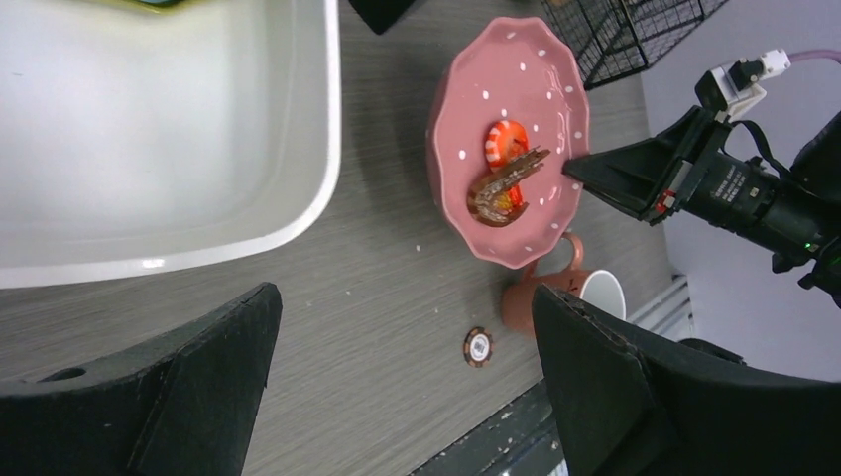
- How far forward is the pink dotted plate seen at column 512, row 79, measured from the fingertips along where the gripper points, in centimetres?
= 23.8
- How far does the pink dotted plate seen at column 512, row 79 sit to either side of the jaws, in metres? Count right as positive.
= 0.078
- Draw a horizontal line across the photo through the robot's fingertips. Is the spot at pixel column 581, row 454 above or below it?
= below
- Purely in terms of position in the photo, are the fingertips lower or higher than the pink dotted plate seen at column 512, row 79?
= lower
